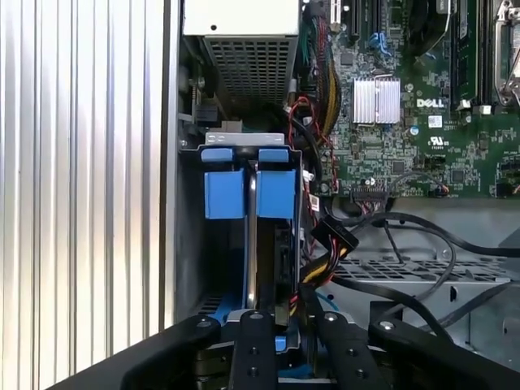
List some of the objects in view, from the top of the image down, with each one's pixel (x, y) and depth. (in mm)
- black cooling fan: [428, 19]; 258 mm
- silver heat sink: [252, 45]; 181 mm
- corrugated metal panel: [80, 80]; 337 mm
- silver heat sink: [376, 100]; 309 mm
- black cable: [300, 127]; 237 mm
- green motherboard: [475, 153]; 313 mm
- black cable: [406, 175]; 310 mm
- black cable: [326, 202]; 318 mm
- black cable: [448, 270]; 234 mm
- black cable: [396, 296]; 209 mm
- black cable: [478, 301]; 214 mm

